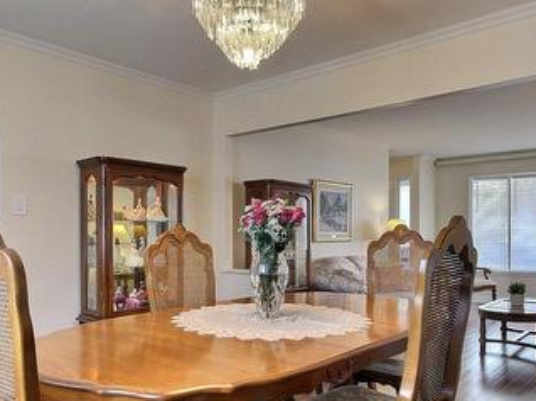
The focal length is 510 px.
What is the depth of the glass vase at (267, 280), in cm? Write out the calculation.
Opposite edges: (269, 254), (269, 319)
True size: about 27.6 cm
Size in the image = 319 - 254 = 65 px
Distance from the camera = focal length * true size / size in the image = 510 * 27.6 / 65 = 216.6 cm
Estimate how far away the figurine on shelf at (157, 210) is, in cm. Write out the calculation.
Opposite edges: (157, 196), (157, 221)
True size: about 20.5 cm
Size in the image = 221 - 196 = 25 px
Distance from the camera = focal length * true size / size in the image = 510 * 20.5 / 25 = 418.2 cm
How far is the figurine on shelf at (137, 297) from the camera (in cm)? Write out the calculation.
Opposite edges: (136, 287), (136, 310)
True size: about 17.4 cm
Size in the image = 310 - 287 = 23 px
Distance from the camera = focal length * true size / size in the image = 510 * 17.4 / 23 = 385.8 cm
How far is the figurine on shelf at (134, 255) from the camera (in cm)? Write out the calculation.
Opposite edges: (136, 239), (133, 269)
True size: about 22.8 cm
Size in the image = sqrt((136 - 133)^2 + (269 - 239)^2) = 30 px
Distance from the camera = focal length * true size / size in the image = 510 * 22.8 / 30 = 387.6 cm
